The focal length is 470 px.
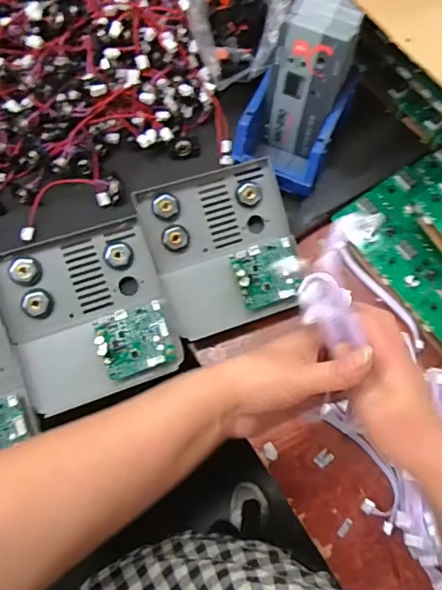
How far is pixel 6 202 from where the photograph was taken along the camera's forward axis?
1.846ft

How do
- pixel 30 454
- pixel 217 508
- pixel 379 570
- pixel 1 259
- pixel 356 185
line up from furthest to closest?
pixel 217 508 > pixel 356 185 > pixel 1 259 > pixel 379 570 > pixel 30 454

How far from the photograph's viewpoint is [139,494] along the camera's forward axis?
0.950 ft

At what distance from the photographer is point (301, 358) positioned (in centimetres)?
31.5

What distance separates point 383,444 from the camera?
0.284m

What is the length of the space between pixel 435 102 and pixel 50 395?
0.533 metres

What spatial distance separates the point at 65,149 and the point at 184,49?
189 millimetres

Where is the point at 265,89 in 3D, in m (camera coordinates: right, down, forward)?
(0.052, -0.234, 0.519)

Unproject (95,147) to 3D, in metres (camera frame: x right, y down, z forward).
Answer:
(-0.143, -0.175, 0.562)

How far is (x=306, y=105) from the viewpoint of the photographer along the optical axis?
0.512 meters

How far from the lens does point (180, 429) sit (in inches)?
11.45

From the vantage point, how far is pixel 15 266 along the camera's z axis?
0.495 metres

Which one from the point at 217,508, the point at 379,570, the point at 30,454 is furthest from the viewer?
the point at 217,508

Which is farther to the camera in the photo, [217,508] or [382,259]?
[217,508]

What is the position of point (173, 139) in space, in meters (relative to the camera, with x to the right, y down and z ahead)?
(-0.055, -0.191, 0.572)

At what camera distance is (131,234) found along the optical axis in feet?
1.717

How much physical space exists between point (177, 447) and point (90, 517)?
0.057 metres

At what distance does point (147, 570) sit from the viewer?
12.96 inches

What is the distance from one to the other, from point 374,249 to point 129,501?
1.263 ft

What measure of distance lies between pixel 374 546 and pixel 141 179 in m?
0.470

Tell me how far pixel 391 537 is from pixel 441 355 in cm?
19.5

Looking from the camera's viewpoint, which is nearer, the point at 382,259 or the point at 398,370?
the point at 398,370

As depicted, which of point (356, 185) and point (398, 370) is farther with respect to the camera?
point (356, 185)
